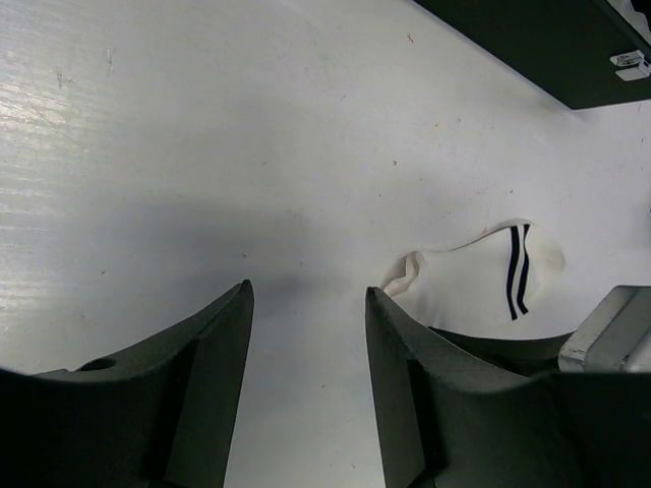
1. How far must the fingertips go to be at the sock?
Measured from the fingertips, the sock is 19.9 cm away.
